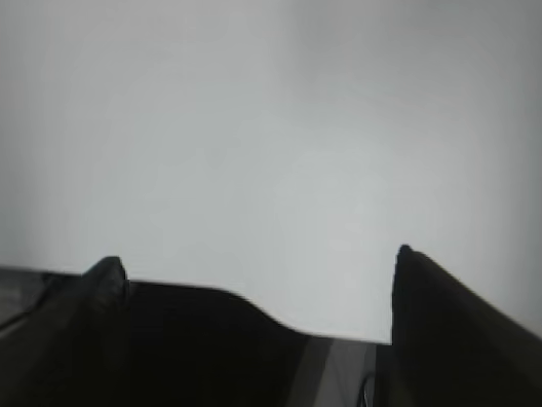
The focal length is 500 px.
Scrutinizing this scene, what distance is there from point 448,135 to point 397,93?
3.5 centimetres

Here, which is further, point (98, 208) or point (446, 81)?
point (98, 208)

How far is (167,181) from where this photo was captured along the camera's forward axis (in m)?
0.320

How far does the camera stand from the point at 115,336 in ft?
0.366

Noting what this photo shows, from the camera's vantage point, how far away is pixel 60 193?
0.342m

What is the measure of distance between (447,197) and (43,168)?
0.849 feet

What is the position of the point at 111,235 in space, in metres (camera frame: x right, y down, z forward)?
(-0.108, 0.022, 0.341)

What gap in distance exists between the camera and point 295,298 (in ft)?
1.050

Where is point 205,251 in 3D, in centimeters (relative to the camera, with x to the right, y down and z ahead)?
(-4.2, 3.1, 32.7)

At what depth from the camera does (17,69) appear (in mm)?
326

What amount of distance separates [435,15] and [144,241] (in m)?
0.222

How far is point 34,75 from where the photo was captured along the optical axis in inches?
12.77

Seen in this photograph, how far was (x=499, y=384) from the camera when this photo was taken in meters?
0.073

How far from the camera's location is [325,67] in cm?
27.9

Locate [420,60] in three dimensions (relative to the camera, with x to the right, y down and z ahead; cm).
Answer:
(7.9, -7.6, 26.6)

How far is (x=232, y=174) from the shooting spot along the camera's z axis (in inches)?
12.14

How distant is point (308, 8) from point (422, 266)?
8.02 inches

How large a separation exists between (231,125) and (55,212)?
0.142 m

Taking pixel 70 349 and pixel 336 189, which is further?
pixel 336 189

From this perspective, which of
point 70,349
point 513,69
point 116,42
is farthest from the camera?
point 116,42

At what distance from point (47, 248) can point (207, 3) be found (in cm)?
20.2

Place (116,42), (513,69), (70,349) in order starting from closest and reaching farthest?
1. (70,349)
2. (513,69)
3. (116,42)
